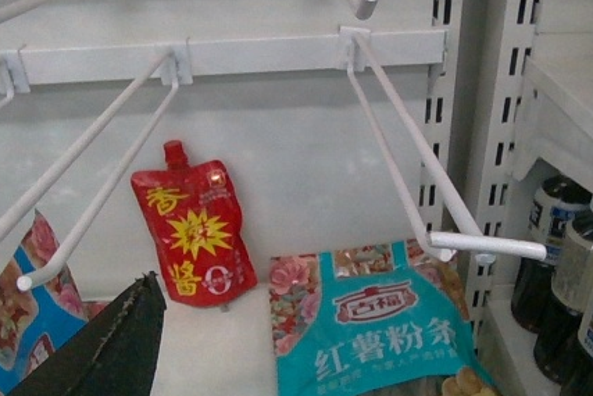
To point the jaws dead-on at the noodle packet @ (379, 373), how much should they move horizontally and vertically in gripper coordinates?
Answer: Right 2.4 centimetres, then down 28.8 centimetres
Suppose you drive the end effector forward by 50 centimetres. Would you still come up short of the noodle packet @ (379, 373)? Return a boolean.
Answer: False
